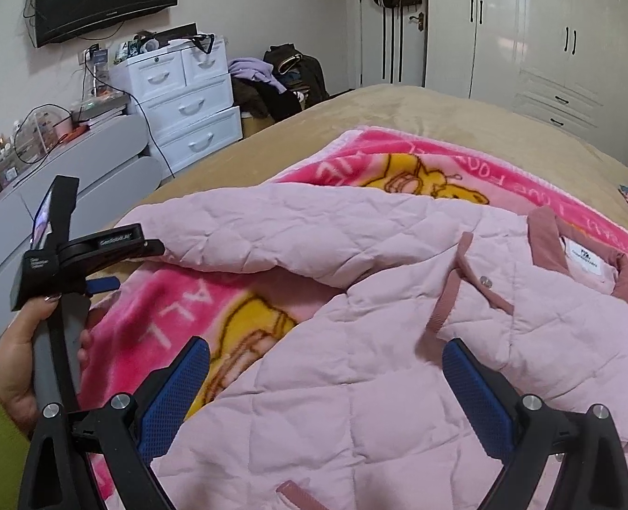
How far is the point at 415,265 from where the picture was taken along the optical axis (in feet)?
0.956

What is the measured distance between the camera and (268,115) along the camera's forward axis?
1.459m

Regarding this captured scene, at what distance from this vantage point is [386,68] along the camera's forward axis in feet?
8.325

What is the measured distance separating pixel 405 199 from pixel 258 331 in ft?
0.808

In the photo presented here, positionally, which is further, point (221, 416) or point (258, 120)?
point (258, 120)

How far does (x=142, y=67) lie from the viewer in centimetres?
85.4

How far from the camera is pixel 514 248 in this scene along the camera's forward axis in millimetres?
303

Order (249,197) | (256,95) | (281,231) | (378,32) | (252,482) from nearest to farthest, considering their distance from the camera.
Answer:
(252,482) < (281,231) < (249,197) < (256,95) < (378,32)

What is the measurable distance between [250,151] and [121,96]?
32.33 inches

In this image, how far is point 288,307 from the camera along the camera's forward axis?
0.978ft

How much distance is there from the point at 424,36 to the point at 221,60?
204.8cm

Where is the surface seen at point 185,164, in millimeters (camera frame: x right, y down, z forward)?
(-632, -446, 1261)

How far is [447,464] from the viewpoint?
0.488 ft

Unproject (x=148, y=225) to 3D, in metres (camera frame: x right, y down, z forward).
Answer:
(-0.243, -0.045, 0.370)

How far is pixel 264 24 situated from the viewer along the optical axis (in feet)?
5.377

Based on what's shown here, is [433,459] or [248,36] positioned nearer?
[433,459]

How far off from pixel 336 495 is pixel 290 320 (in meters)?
0.177

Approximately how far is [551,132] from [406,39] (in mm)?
2003

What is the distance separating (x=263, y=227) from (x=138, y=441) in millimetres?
275

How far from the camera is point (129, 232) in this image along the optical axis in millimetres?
205

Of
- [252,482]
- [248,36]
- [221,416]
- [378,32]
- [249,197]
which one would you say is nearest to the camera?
[252,482]

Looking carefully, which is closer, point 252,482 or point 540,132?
point 252,482

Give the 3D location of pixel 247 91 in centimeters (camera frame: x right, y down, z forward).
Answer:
(-36.7, -88.0, 133.3)
